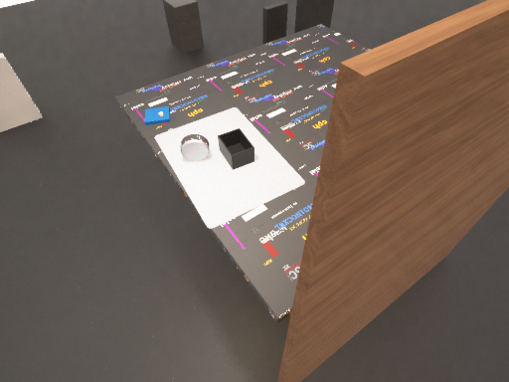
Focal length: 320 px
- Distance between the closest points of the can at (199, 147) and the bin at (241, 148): 1.2 in
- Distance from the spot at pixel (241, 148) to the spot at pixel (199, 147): 5.5 in
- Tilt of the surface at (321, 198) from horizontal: 90°
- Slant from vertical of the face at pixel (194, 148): 0°
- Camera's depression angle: 50°
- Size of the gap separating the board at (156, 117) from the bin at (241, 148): 9.2 in
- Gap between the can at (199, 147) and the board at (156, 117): 7.3 in
